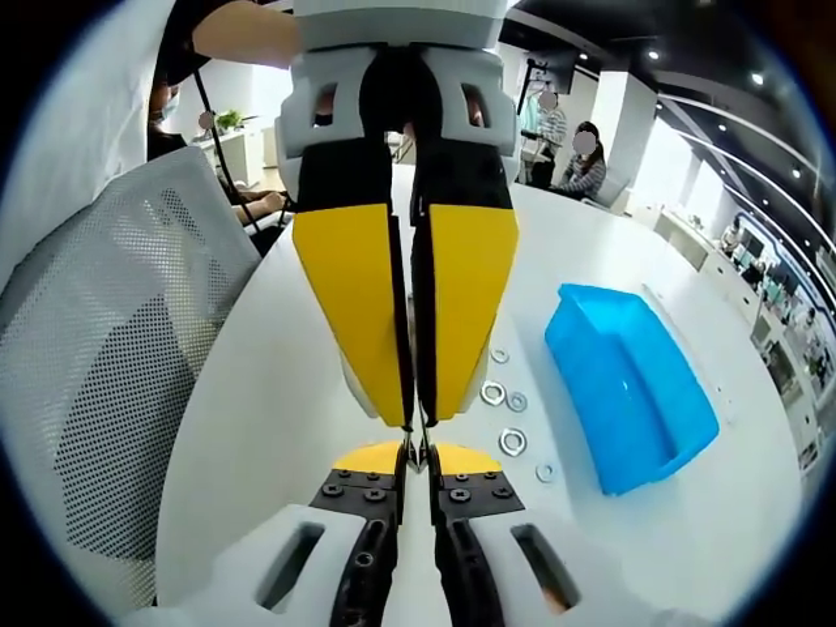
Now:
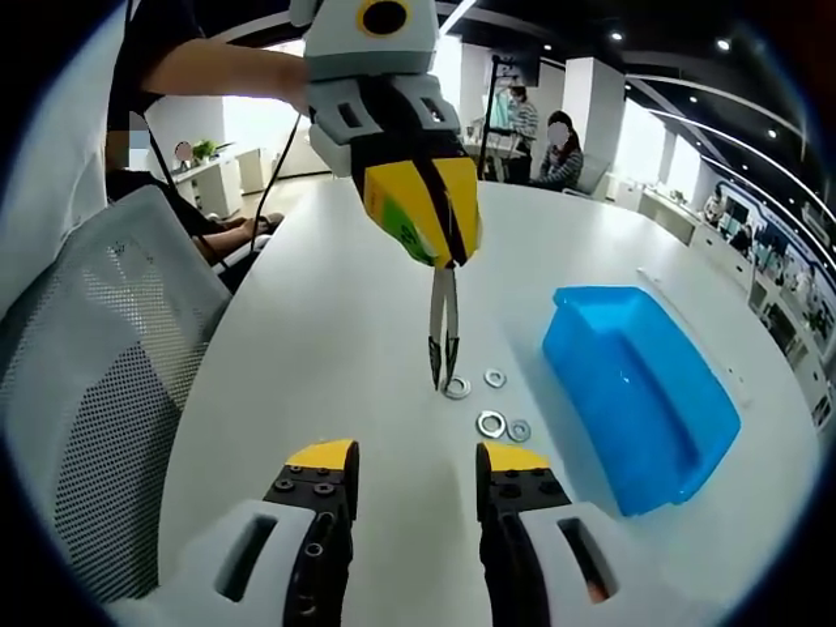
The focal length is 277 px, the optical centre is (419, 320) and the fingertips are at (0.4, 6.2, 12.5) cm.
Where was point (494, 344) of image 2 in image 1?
[502, 327]
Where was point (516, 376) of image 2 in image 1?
[518, 356]
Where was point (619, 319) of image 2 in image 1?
[619, 323]
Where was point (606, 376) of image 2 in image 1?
[599, 369]
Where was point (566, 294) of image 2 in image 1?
[569, 289]
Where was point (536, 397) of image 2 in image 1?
[534, 376]
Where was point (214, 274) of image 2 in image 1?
[246, 235]
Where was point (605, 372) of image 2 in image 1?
[598, 365]
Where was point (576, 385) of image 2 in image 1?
[571, 371]
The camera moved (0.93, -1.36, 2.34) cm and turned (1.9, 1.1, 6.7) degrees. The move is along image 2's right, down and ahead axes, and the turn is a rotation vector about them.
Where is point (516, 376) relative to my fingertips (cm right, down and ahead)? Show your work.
Same point in image 1: (518, 356)
Lens distortion: too large to triangulate
Estimated depth ≈ 18.7 cm
Right of the camera ≈ 7.0 cm
Down from the camera ≈ 4.1 cm
Offset = (right, down, depth) - fingertips = (7.0, 4.1, 18.7) - (0.4, 6.2, 12.5) = (6.6, -2.1, 6.2) cm
Between the fingers? no
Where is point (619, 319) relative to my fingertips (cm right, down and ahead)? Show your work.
Same point in image 1: (619, 323)
Lens distortion: too large to triangulate
Estimated depth ≈ 21.3 cm
Right of the camera ≈ 19.0 cm
Down from the camera ≈ -0.1 cm
Offset = (right, down, depth) - fingertips = (19.0, -0.1, 21.3) - (0.4, 6.2, 12.5) = (18.6, -6.3, 8.8) cm
Between the fingers? no
